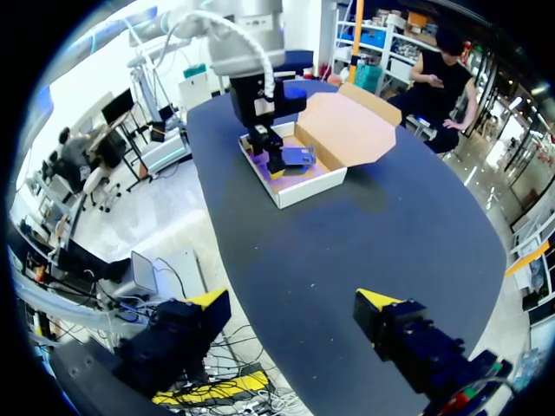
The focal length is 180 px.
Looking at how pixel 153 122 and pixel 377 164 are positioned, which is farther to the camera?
pixel 153 122

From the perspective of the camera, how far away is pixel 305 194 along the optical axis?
319 millimetres

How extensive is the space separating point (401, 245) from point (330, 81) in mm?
3467

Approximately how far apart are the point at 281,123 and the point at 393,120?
31.2 centimetres

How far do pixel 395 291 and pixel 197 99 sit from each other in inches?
128.31

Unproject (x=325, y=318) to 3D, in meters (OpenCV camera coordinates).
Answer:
(0.049, 0.133, 0.224)

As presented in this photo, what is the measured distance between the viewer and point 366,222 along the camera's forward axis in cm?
30.3

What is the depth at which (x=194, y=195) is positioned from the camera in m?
1.32

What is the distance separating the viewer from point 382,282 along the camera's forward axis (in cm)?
24.8

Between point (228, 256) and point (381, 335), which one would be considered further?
point (228, 256)

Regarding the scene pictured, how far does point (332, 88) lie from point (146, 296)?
1.50 meters

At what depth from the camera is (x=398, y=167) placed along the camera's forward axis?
38.6 cm

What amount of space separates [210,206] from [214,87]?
357.2 centimetres

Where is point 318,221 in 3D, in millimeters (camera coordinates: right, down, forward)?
(48, -2, 303)

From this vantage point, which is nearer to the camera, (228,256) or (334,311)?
(334,311)

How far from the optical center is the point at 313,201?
1.064 ft

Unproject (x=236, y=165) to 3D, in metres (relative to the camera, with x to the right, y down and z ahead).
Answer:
(-0.119, -0.125, 0.375)

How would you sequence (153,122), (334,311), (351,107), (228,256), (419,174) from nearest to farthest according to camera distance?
(334,311) → (228,256) → (351,107) → (419,174) → (153,122)

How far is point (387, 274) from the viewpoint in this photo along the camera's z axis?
0.25 m

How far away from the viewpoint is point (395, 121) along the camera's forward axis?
0.914ft

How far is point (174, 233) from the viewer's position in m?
1.13

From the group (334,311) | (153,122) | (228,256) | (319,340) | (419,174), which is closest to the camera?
(319,340)

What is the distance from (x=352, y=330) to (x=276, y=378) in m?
0.82
